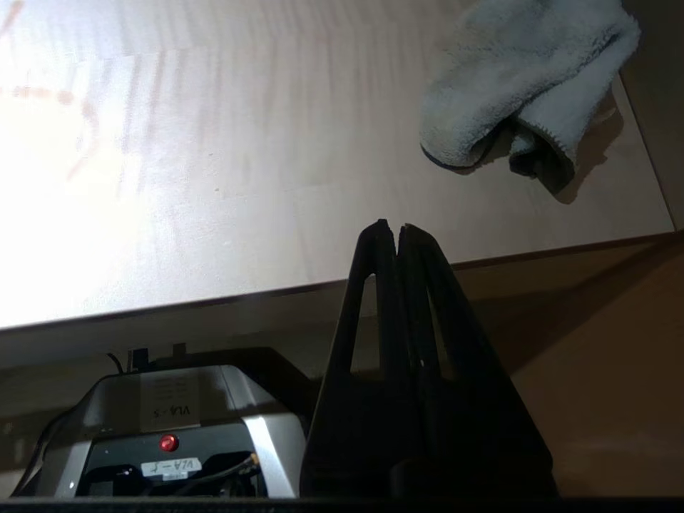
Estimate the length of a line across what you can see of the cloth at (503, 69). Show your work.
Physical size ~ 10.1 cm
Edge pixels: (451, 44), (595, 114)
Size in pixels = sqrt((595 - 451)**2 + (114 - 44)**2) = 160 px
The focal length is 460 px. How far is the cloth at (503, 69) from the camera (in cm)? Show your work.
Distance from the camera = focal length * physical size / size in pixels = 460 * 10.1 / 160 = 29.0 cm
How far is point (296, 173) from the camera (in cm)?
32.8
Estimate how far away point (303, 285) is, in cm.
30.5
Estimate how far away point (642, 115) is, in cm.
33.0
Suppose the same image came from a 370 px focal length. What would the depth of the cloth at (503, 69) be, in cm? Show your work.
Distance from the camera = focal length * physical size / size in pixels = 370 * 10.1 / 160 = 23.4 cm
